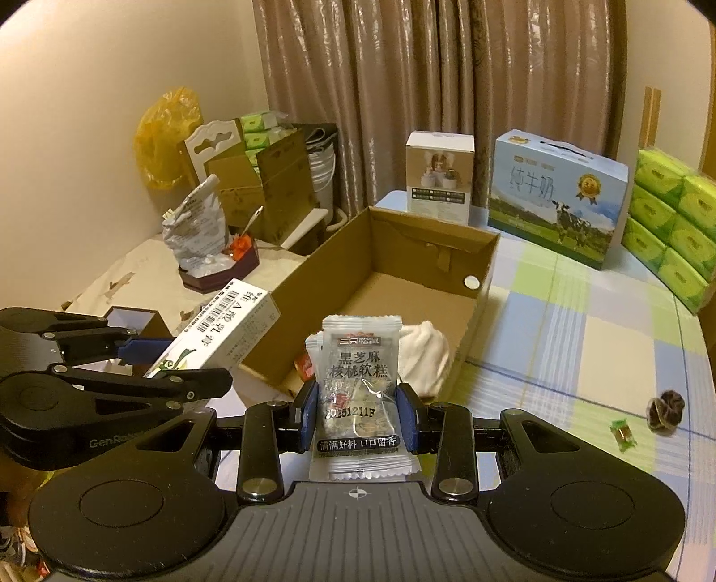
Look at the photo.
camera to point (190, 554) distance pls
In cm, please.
Looks like 3.6 cm.

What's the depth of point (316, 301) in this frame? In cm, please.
The depth is 46.5 cm.

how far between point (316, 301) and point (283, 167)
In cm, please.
It's about 98.2 cm.

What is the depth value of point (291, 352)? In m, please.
It's about 0.444 m away.

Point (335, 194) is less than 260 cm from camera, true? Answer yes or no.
yes

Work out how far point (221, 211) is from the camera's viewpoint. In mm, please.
Looks like 1126 mm.

